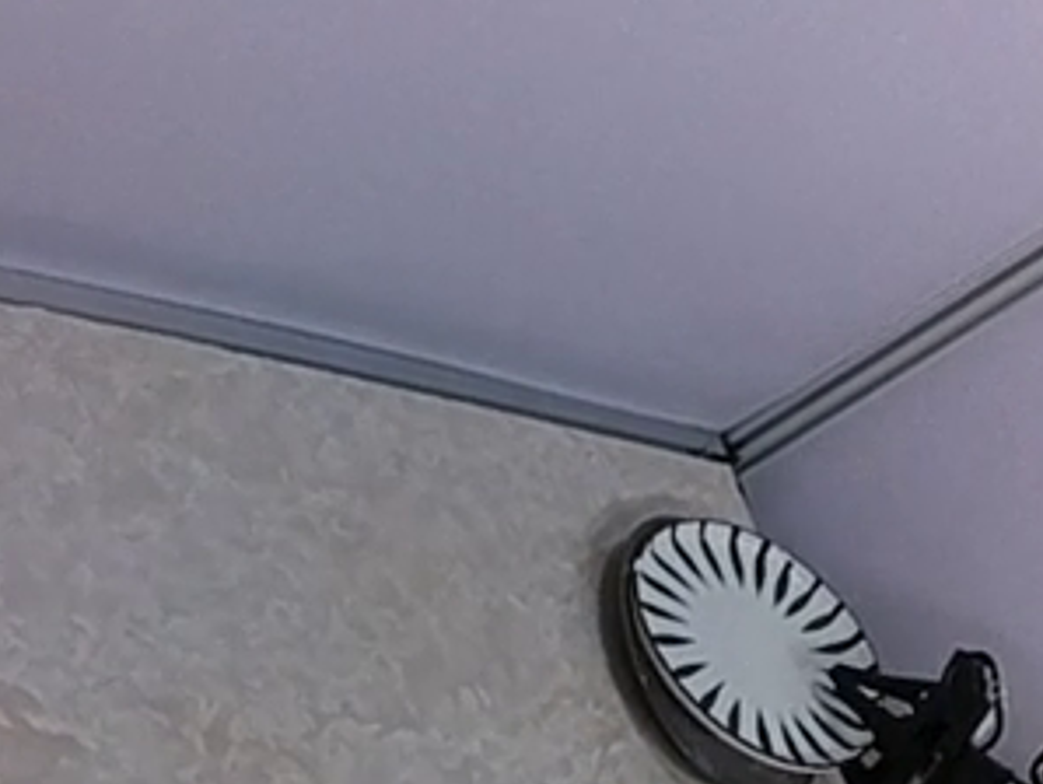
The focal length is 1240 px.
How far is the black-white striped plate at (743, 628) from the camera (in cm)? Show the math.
True size ≈ 20.6 cm
Edges: (649, 537), (862, 750)
Size in pixels = √((862 - 649)² + (750 - 537)²) = 301 px
Depth = focal length × true size / size in pixels = 1240 × 20.6 / 301 = 84.9 cm
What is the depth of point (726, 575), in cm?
86.0
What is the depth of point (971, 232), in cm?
87.7
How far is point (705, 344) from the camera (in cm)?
91.4
